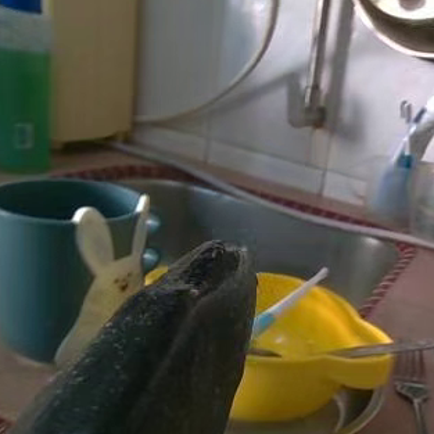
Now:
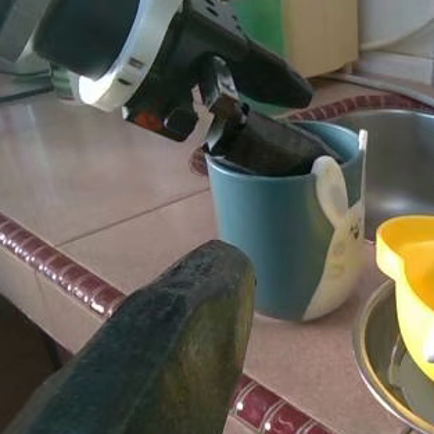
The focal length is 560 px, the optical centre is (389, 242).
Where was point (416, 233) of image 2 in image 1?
hidden
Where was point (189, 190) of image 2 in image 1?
out of view
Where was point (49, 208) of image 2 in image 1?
out of view
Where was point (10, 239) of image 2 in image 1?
out of view
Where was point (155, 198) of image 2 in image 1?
out of view
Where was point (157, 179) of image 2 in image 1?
out of view
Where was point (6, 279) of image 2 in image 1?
out of view
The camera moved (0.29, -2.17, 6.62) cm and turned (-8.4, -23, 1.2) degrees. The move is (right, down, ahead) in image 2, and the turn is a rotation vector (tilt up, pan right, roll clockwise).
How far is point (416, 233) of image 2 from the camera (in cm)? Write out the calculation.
Same point in image 1: hidden, so can't triangulate
Depth by eye ~ 29.0 cm
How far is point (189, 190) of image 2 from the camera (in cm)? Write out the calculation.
Same point in image 1: out of view, so can't triangulate
Depth by eye ~ 47.0 cm
